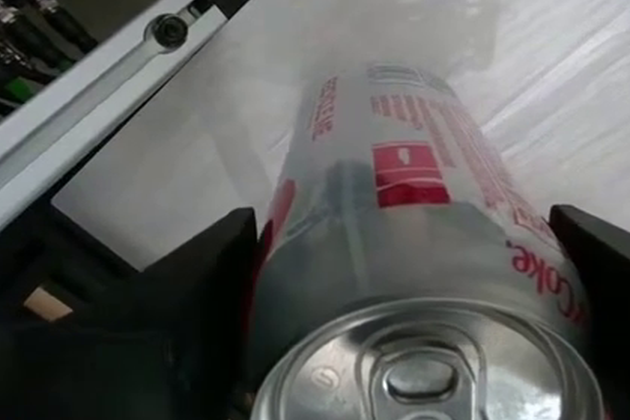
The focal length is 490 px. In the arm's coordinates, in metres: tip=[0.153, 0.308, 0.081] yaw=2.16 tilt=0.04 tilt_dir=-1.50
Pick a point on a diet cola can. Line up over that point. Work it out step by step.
Diet cola can: at (423, 234)
Where the gripper would land: (403, 242)
Gap right in the picture ≈ 0.001 m
Gap up in the picture ≈ 0.017 m
Picture right, in the arm's axes = (cos(yaw), sin(yaw)) = (cos(2.16), sin(2.16)) = (-0.556, 0.831)
Picture up, in the arm's axes = (-sin(yaw), cos(yaw)) = (-0.831, -0.556)
Move = gap right * picture right + gap up * picture up = 0.001 * (-0.556, 0.831) + 0.017 * (-0.831, -0.556) = (-0.015, -0.009) m
New position = tip + move = (0.153, 0.308) + (-0.015, -0.009) = (0.138, 0.299) m
Distance to move = sqrt((-0.015)^2 + (-0.009)^2) = 0.017 m
Lined up to begin with (within 0.02 m)? 0.017 < 0.02, so yes
